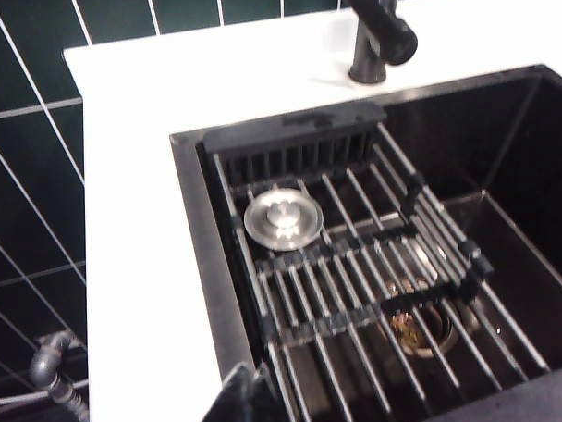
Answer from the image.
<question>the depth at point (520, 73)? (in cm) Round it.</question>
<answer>54 cm.</answer>
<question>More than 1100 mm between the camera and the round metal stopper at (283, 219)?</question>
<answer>No.</answer>
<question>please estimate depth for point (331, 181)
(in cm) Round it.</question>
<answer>52 cm.</answer>
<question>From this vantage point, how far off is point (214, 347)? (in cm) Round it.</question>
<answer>30 cm.</answer>
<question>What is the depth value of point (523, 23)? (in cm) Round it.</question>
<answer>64 cm.</answer>
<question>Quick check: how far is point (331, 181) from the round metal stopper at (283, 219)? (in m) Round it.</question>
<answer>0.11 m.</answer>
